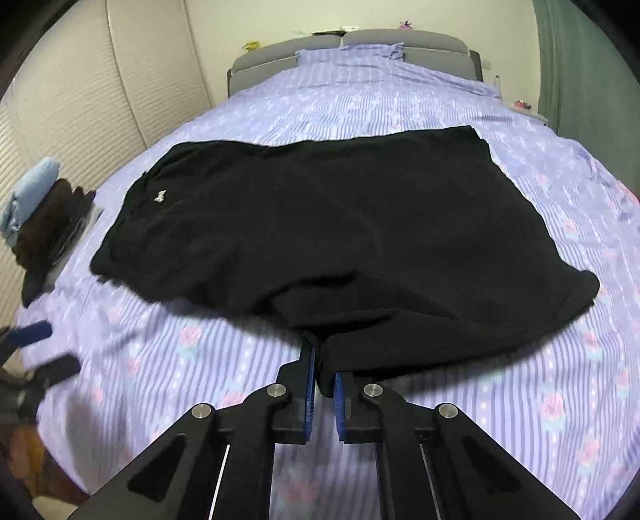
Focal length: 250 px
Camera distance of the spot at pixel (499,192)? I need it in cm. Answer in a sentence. The spot at pixel (499,192) has a depth from the camera of 19.6 centimeters.
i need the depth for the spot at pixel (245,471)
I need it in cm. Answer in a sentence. The depth of the spot at pixel (245,471) is 4.4 centimeters.
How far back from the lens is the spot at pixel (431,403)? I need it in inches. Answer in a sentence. The camera is separated from the spot at pixel (431,403) by 4.4 inches.
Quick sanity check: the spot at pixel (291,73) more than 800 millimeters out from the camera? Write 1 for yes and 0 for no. 1
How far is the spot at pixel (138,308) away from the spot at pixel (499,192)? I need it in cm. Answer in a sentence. Going straight from the spot at pixel (138,308) to the spot at pixel (499,192) covers 36.3 centimeters.
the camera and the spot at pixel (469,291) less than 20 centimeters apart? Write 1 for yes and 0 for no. 1
